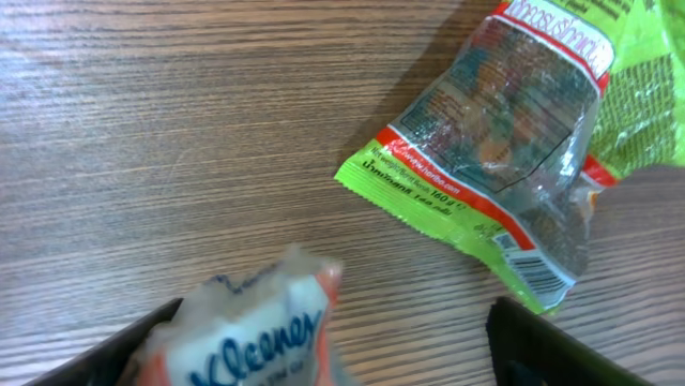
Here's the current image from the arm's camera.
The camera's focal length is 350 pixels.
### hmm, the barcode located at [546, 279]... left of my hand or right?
Right.

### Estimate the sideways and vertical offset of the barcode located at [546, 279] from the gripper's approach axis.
102 millimetres to the right and 42 millimetres down.

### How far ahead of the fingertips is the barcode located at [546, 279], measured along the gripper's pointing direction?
Approximately 66 millimetres.

